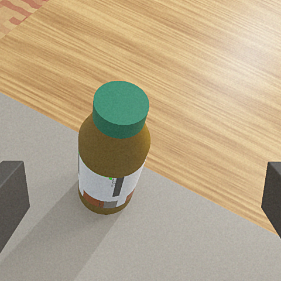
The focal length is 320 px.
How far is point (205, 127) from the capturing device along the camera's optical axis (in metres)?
0.32

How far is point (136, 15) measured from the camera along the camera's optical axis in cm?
39.3

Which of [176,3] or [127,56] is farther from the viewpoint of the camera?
[176,3]

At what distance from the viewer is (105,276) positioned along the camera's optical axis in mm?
228

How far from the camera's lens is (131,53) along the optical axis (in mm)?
355

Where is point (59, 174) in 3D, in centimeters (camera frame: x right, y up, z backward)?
(-6.7, -2.8, -26.4)

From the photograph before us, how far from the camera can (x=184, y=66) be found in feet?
1.18

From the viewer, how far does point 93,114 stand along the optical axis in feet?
0.55

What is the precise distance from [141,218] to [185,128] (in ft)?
0.34

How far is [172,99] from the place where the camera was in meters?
0.33

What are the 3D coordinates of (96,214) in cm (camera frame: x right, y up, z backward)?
(-3.4, -5.8, -25.1)

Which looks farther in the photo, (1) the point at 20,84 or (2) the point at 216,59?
(2) the point at 216,59

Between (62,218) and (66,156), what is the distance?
5.4 cm

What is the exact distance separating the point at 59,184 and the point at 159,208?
8.4cm

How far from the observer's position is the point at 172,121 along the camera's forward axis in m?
0.31

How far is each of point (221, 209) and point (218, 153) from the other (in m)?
0.06

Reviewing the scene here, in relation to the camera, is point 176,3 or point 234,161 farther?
point 176,3
